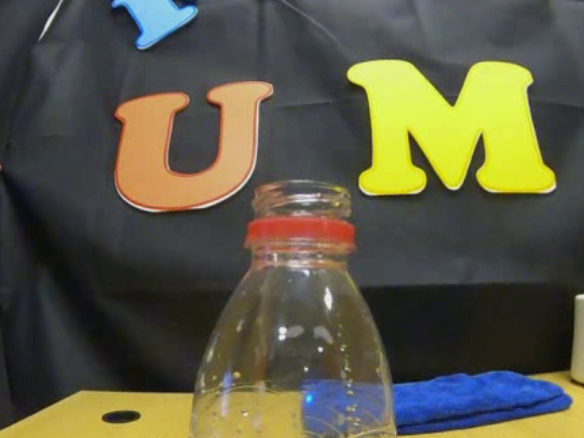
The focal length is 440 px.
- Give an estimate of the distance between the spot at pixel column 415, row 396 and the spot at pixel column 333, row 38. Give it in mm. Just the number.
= 701
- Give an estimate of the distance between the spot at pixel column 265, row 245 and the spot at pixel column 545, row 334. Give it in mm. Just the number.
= 657
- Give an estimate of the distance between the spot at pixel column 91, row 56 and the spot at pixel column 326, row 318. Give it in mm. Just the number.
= 953
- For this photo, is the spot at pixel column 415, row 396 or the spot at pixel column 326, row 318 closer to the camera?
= spot at pixel column 326, row 318
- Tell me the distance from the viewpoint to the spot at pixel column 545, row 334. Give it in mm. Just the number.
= 577
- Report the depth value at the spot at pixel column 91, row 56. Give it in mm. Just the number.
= 809
